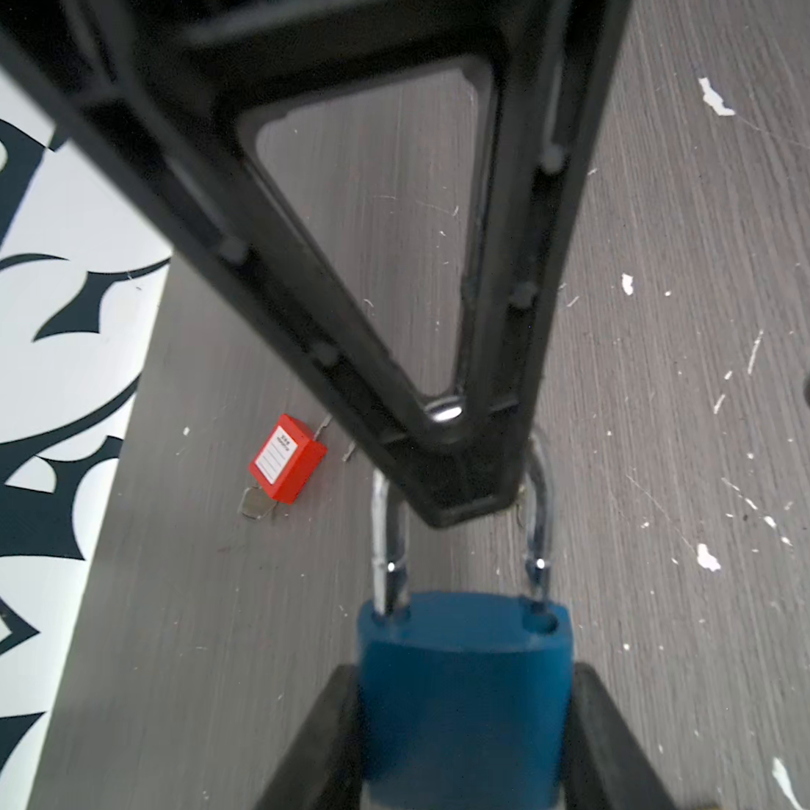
1. To place a cup beside the red lock on the side away from the blue padlock, should it go left or right of the red lock in the image?
left
2. Pulled directly away from the camera, would the shackle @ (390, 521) lead the way ahead of the red lock?
no
3. A rangefinder aimed at the red lock accidentally measured the shackle instead. Is the resulting reading for the red lock too high or too low?
too low
4. When swapping the red lock and the blue padlock, which object travels toward the left of the frame: the blue padlock or the red lock?
the blue padlock
5. Suppose the image is a map with north at the bottom. Is the blue padlock north of the red lock?
yes
